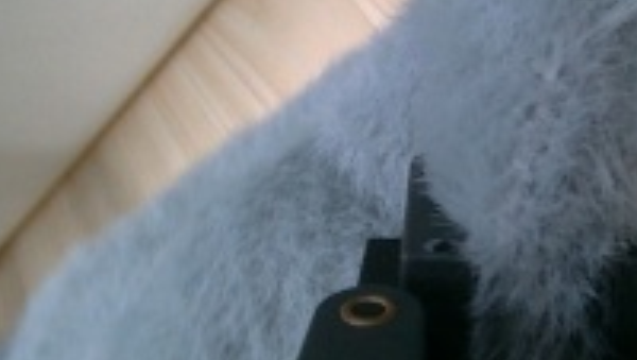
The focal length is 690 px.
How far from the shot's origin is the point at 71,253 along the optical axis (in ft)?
0.827

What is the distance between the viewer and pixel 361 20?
213 mm

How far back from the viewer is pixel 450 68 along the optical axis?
8.9 cm

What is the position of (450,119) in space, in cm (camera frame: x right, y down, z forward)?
(1.7, -0.8, 8.7)

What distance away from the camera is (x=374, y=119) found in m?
0.140

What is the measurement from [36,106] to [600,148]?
0.213 m

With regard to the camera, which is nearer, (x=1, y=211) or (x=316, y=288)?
(x=316, y=288)

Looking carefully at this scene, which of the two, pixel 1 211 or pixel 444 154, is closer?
pixel 444 154

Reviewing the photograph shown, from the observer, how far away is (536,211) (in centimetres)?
7.6

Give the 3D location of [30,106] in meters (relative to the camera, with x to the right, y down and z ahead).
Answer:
(-0.093, -0.025, 0.247)

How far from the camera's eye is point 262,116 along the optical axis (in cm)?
22.4

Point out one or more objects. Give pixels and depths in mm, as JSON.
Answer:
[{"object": "grey glove", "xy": [552, 87], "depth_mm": 79}]

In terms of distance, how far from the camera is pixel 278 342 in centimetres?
14.7

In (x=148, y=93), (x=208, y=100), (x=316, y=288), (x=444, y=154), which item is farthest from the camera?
(x=148, y=93)

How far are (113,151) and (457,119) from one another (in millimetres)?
207

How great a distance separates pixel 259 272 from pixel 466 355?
0.074 metres

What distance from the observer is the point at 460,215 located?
0.270ft
